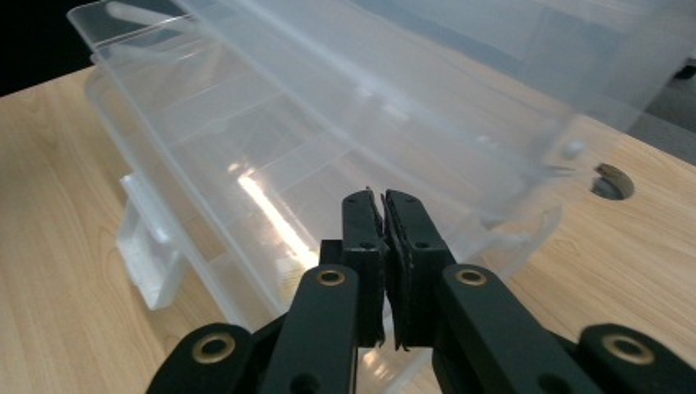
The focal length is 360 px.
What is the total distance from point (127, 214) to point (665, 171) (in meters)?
0.478

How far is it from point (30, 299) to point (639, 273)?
18.66 inches

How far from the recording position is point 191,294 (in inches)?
10.72

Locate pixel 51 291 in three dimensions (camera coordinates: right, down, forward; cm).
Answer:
(-22.9, 7.3, 27.4)

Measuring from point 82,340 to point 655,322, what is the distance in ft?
1.350

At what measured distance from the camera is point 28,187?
340mm

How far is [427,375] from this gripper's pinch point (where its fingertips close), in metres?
0.174

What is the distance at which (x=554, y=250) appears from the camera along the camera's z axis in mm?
296

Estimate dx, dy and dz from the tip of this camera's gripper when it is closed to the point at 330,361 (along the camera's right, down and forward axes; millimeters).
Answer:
(-11, 19, -58)

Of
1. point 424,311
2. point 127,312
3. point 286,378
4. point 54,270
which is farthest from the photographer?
point 54,270

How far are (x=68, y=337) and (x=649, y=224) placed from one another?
475mm

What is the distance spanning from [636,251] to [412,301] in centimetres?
31.0

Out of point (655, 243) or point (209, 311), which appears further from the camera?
point (655, 243)

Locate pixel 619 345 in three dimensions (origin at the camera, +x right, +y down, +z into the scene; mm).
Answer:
(46, 25, 60)

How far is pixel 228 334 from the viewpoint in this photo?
6.2 cm

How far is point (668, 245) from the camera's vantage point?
29.9 cm

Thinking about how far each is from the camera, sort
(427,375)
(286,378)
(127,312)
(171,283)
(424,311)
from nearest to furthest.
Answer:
1. (286,378)
2. (424,311)
3. (171,283)
4. (427,375)
5. (127,312)

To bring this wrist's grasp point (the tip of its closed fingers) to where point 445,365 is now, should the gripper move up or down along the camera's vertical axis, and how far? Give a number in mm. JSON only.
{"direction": "down", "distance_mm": 29}

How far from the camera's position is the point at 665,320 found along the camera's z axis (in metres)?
0.258

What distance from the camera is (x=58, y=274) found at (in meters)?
0.282

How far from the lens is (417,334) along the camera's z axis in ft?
0.277

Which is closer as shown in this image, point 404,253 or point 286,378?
point 286,378

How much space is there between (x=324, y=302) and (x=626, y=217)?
35.6 centimetres

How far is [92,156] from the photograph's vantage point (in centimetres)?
36.7

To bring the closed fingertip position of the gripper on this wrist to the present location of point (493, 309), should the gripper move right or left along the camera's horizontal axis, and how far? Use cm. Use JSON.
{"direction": "right", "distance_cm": 1.9}

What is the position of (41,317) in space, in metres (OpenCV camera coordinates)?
(-0.225, 0.089, 0.261)
